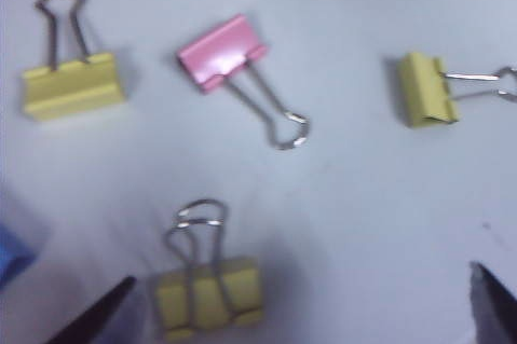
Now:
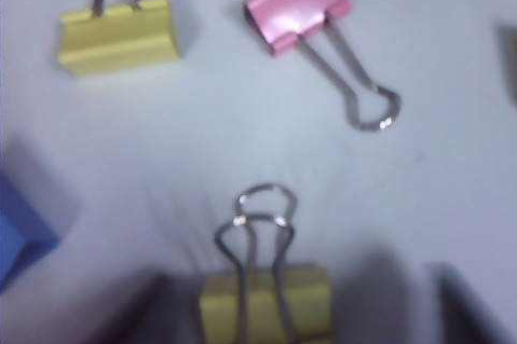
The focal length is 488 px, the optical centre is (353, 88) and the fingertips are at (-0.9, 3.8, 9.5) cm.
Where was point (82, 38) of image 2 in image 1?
[42, 90]
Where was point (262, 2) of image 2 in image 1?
[192, 52]
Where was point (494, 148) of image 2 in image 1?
[383, 155]
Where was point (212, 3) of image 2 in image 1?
[149, 54]
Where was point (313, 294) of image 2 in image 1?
[244, 276]
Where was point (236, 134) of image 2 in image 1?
[176, 160]
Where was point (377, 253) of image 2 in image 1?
[295, 245]
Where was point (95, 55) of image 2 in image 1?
[55, 104]
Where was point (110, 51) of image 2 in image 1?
[68, 100]
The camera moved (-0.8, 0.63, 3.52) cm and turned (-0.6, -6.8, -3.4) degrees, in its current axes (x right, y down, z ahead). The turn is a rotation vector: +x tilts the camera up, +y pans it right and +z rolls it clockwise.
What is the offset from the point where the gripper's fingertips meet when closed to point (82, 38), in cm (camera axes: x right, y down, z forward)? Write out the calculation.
In image 1: (42, 90)
Lens distortion: small
Corrected for the turn = (42, 90) rotated by (0.6, 6.8, 3.4) degrees = (119, 69)
Disparity in x = 119 - 82 = 37 px
Pixels from centre = 119 - 353 = -234 px
Depth = (focal length × move right - pixels from centre × move ahead) / disparity = (488 × (-0.8) - (-234) × 3.52) / 37 = (-390.4 - (-823.68)) / 37 = 433.28 / 37 = 11.7 cm
Right of the camera = (x - centre x) × depth / focal length = (82 - 353) × 11.7 / 488 = -6.5 cm
Down from the camera = (y - centre y) × depth / focal length = (38 - 88) × 11.7 / 488 = -1.2 cm
Offset = (right, down, depth) - fingertips = (-6.5, -1.2, 11.7) - (-0.9, 3.8, 9.5) = (-5.6, -5.0, 2.2) cm
Between the fingers? no
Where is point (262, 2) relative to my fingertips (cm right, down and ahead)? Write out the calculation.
In image 1: (192, 52)
Lens distortion: small
Corrected for the turn = (192, 52) rotated by (0.6, 6.8, 3.4) degrees = (256, 41)
Disparity in y = 41 - 2 = 39 px
Pixels from centre = 41 - 88 = -47 px
Depth = (focal length × move down - pixels from centre × move ahead) / disparity = (488 × 0.63 - (-47) × 3.52) / 39 = (307.44 - (-165.44)) / 39 = 472.88 / 39 = 12.1 cm
Right of the camera = (x - centre x) × depth / focal length = (262 - 353) × 12.1 / 488 = -2.3 cm
Down from the camera = (y - centre y) × depth / focal length = (2 - 88) × 12.1 / 488 = -2.1 cm
Offset = (right, down, depth) - fingertips = (-2.3, -2.1, 12.1) - (-0.9, 3.8, 9.5) = (-1.4, -5.9, 2.6) cm
Between the fingers? no
